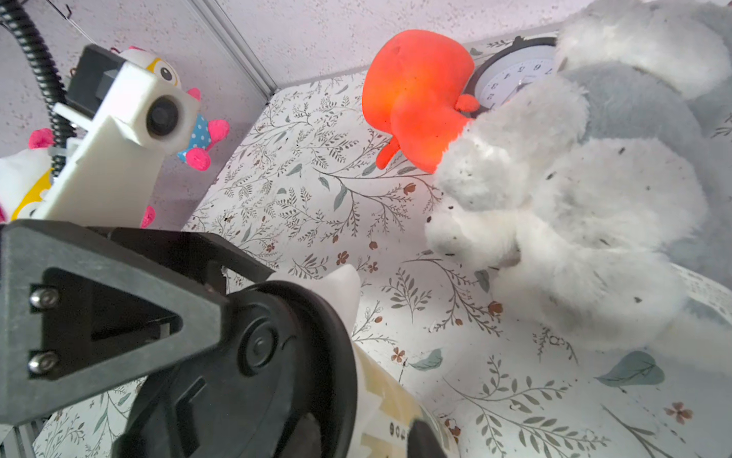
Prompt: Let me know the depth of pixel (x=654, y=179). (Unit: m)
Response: Approximately 0.148 m

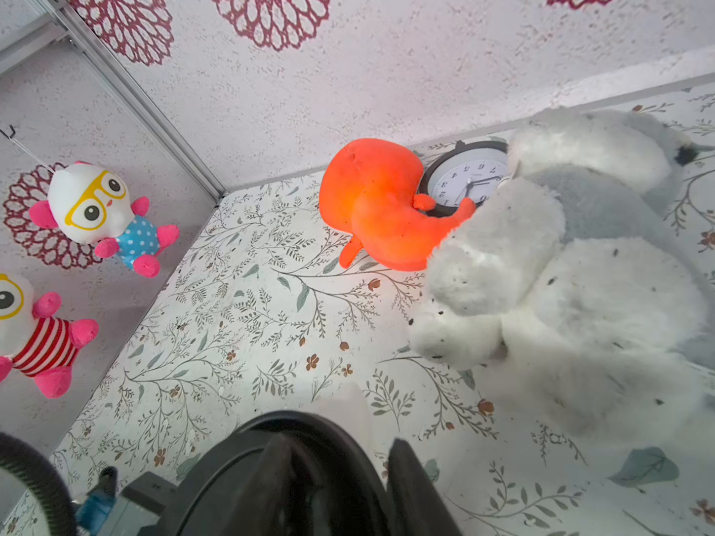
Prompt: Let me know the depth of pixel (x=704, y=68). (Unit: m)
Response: Approximately 0.375 m

